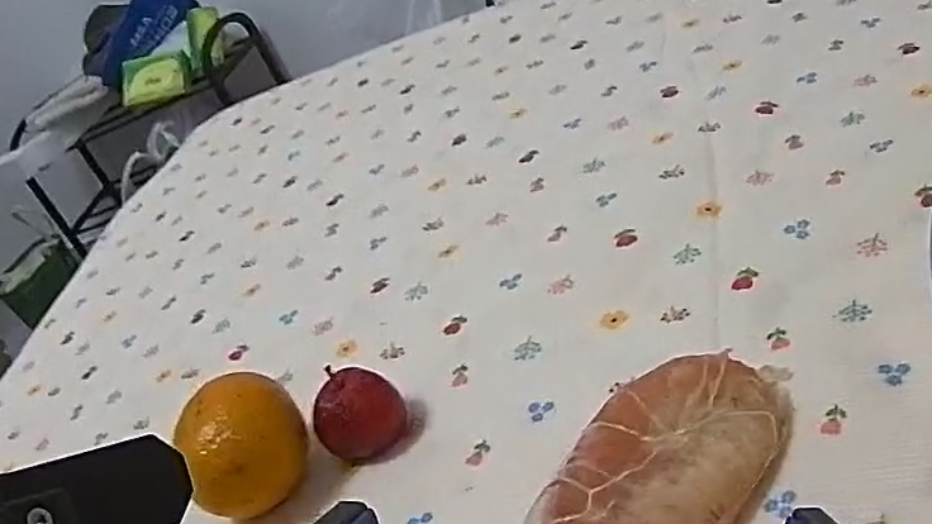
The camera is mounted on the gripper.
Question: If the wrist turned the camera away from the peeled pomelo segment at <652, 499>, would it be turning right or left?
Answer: left

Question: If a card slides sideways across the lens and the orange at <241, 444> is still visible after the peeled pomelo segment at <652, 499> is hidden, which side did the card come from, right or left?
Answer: right

